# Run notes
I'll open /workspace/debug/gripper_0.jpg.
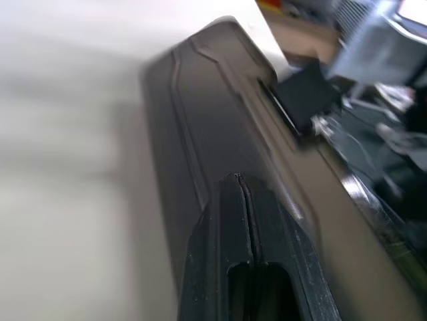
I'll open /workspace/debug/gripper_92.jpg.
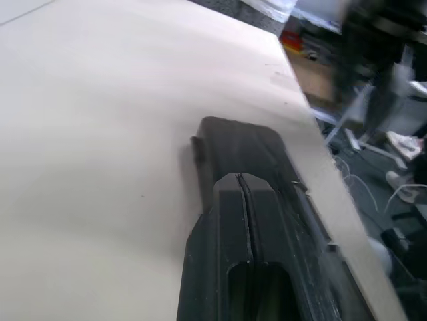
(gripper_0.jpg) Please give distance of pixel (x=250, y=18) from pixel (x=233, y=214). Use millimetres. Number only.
437
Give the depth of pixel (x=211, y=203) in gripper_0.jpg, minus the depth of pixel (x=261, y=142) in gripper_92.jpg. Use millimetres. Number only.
-146
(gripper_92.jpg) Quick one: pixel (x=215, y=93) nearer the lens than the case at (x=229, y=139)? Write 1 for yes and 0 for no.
0
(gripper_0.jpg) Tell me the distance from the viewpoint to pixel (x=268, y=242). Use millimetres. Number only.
62
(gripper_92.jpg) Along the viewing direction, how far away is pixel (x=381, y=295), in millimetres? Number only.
194
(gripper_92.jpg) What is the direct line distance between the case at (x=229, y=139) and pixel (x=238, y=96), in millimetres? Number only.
145
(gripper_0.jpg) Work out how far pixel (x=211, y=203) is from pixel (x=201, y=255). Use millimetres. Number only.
16
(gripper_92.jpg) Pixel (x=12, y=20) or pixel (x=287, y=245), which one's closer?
pixel (x=287, y=245)
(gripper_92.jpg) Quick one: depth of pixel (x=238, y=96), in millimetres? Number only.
336
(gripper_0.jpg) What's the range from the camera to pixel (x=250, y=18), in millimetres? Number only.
425
